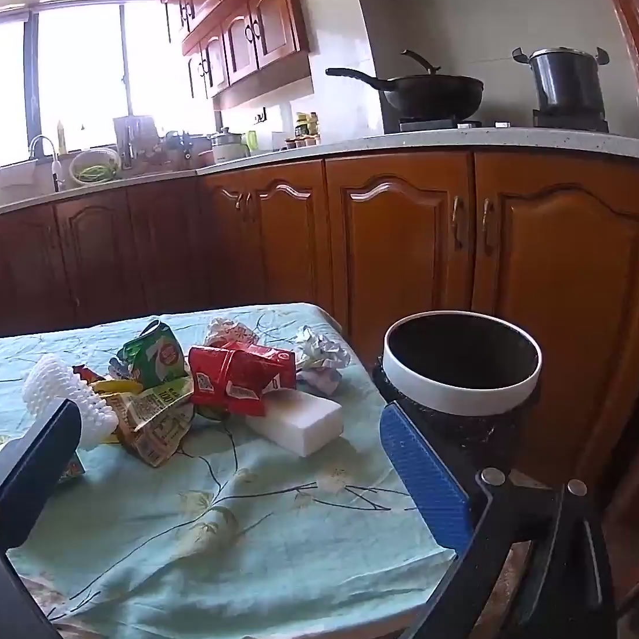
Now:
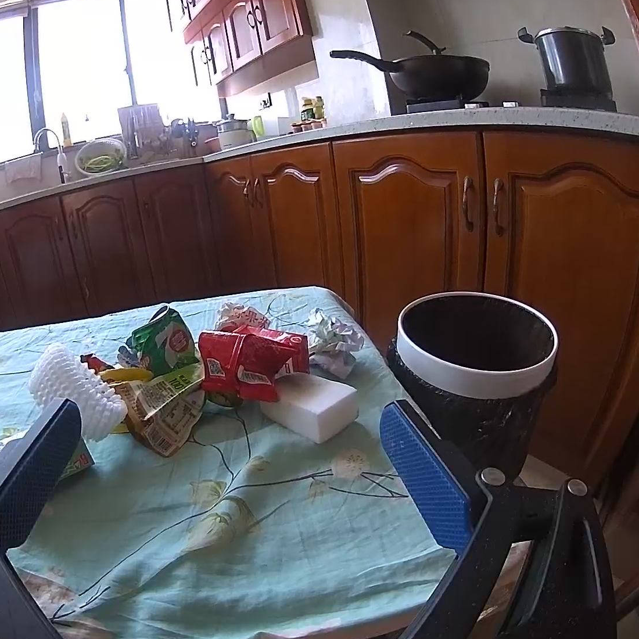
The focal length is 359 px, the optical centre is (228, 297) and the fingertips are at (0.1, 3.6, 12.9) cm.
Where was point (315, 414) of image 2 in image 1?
[301, 429]
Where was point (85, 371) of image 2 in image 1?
[77, 382]
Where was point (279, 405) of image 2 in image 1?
[265, 420]
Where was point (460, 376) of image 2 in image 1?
[444, 394]
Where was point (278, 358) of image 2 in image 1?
[266, 373]
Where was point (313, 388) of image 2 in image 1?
[300, 404]
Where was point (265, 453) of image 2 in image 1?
[251, 465]
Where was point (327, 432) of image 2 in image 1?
[312, 446]
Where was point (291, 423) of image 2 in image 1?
[278, 437]
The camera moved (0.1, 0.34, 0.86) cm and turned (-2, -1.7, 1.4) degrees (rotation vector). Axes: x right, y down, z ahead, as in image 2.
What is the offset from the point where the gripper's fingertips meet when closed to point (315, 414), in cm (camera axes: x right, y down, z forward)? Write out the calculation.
In image 1: (301, 429)
Lens distortion: small
With the camera's turn undone = (301, 429) rotated by (2, 1.7, -1.4) degrees = (314, 414)
Disparity in x = 314 - 315 = -1 px, too small to triangulate
Depth: about 24.6 cm
Right of the camera: about 6.3 cm
Down from the camera: about 8.5 cm
From the fingertips = (right, down, depth) - fingertips = (6.3, 8.5, 24.6) - (0.1, 3.6, 12.9) = (6.2, 4.9, 11.7) cm
Is that point where the fingertips would close? no
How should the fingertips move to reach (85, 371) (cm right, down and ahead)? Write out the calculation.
In image 1: (77, 382)
Lens distortion: too large to triangulate
Depth: about 27.2 cm
Right of the camera: about -11.7 cm
Down from the camera: about 6.1 cm
From the fingertips = (right, down, depth) - fingertips = (-11.7, 6.1, 27.2) - (0.1, 3.6, 12.9) = (-11.8, 2.5, 14.3) cm
Is that point where the fingertips would close? no
